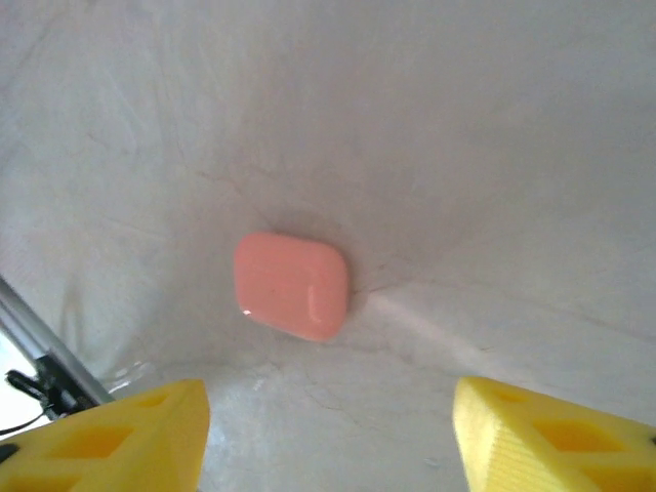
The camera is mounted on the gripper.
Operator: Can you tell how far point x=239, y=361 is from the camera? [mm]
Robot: 236 mm
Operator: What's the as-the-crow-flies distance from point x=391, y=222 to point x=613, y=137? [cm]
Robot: 7.7 cm
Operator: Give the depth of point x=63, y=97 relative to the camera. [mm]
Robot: 283 mm
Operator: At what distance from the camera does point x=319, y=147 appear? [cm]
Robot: 17.5 cm
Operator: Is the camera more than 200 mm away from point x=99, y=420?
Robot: no
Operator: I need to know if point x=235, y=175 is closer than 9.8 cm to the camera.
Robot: no
